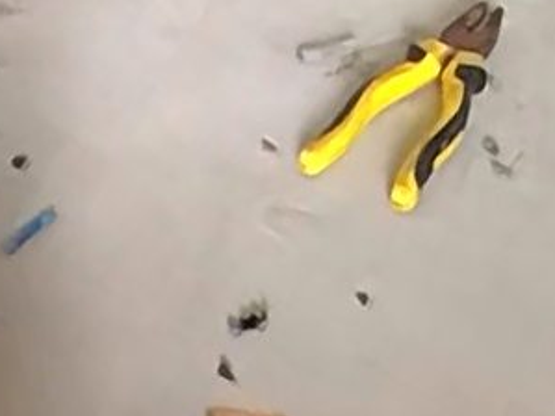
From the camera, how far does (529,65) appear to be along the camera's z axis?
0.73 meters

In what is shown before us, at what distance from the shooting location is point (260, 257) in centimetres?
59.4

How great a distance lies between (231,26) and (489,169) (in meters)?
0.20

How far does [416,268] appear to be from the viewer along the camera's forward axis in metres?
0.60

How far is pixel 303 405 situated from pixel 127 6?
1.067 feet

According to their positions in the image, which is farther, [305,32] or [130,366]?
[305,32]

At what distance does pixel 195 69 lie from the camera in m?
0.71

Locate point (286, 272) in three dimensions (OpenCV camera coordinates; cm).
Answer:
(0.5, 3.2, 58.8)

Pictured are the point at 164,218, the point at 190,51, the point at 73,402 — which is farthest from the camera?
the point at 190,51

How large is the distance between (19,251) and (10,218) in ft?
0.09

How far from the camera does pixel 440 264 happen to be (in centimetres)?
60.1

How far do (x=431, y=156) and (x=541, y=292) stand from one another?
0.10 meters

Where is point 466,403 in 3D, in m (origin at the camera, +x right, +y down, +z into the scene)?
(0.086, 0.088, 0.533)

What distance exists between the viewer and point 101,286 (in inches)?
22.80

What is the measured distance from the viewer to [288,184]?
64.3 cm

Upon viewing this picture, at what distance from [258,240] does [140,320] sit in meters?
0.08

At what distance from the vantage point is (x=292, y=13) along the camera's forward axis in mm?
747

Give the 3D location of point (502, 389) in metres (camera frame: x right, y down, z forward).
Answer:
(0.103, 0.083, 0.541)

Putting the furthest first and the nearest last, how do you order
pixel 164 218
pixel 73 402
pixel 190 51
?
pixel 190 51, pixel 164 218, pixel 73 402

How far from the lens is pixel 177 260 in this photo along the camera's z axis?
591 millimetres

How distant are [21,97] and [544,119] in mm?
310

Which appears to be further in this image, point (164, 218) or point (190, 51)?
point (190, 51)

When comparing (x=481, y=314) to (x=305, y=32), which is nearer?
(x=481, y=314)
